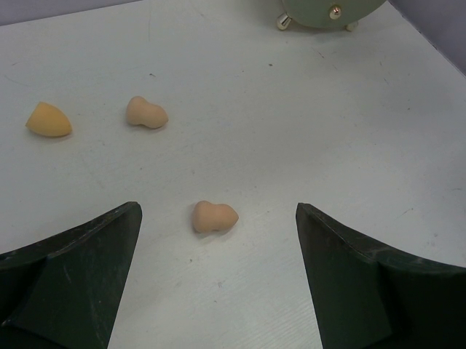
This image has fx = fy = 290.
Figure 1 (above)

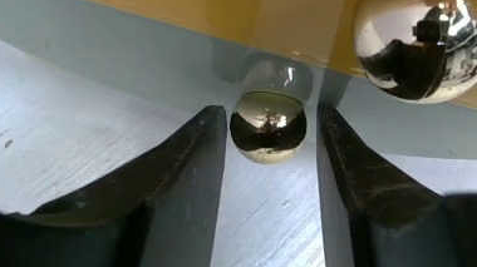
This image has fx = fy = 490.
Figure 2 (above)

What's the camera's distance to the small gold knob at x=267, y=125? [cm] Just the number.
13.7

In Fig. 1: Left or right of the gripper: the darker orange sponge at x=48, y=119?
left

